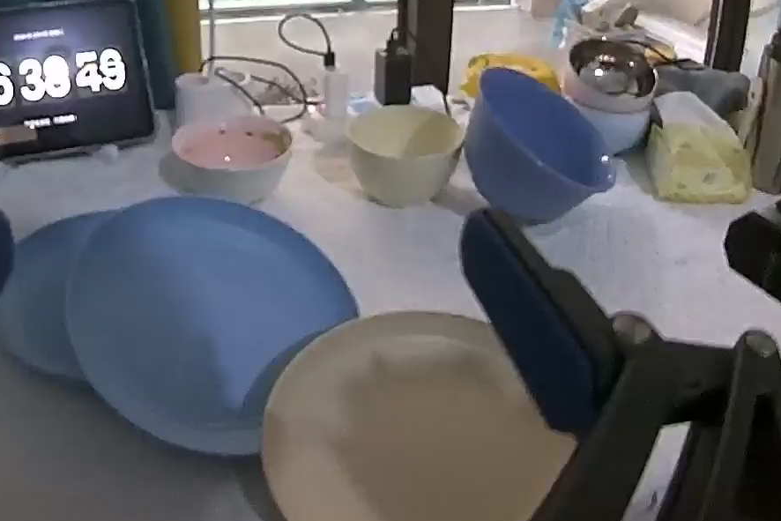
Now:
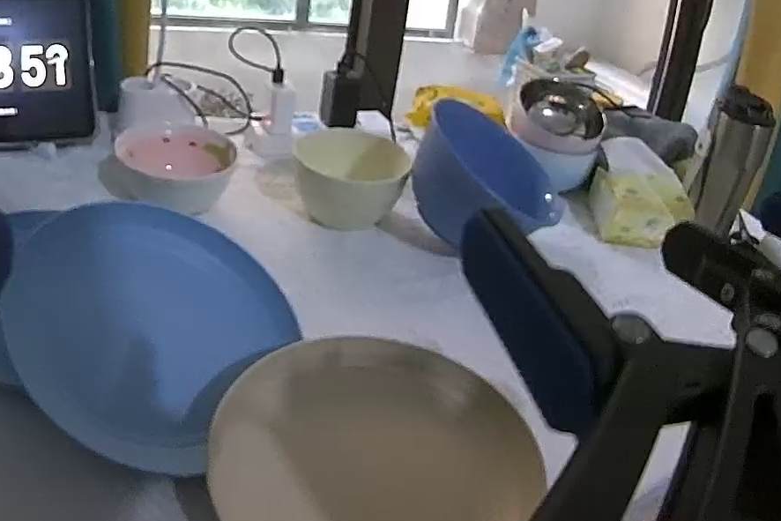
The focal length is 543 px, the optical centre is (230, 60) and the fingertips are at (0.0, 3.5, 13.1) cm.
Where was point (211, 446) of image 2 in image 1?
[265, 428]
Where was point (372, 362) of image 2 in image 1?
[423, 336]
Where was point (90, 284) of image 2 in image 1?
[150, 278]
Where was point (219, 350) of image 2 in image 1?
[278, 333]
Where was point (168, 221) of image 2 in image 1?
[224, 212]
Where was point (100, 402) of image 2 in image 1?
[163, 391]
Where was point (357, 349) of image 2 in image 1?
[408, 324]
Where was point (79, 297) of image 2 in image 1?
[140, 291]
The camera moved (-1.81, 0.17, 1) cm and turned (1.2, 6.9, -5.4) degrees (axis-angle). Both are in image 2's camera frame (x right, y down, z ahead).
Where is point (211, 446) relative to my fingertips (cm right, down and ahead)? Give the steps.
In image 1: (265, 428)
Lens distortion: too large to triangulate
Estimated depth ~ 21.5 cm
Right of the camera ~ -1.0 cm
Down from the camera ~ 18.9 cm
From the fingertips = (right, down, depth) - fingertips = (-1.0, 18.9, 21.5) - (0.0, 3.5, 13.1) = (-1.0, 15.4, 8.4) cm
Would the fingertips close on that exact spot? no
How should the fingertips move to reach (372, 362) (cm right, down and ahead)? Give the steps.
In image 1: (423, 336)
Lens distortion: too large to triangulate
Estimated depth ~ 30.4 cm
Right of the camera ~ 9.2 cm
Down from the camera ~ 19.7 cm
From the fingertips = (right, down, depth) - fingertips = (9.2, 19.7, 30.4) - (0.0, 3.5, 13.1) = (9.2, 16.2, 17.3) cm
Would the fingertips close on that exact spot? no
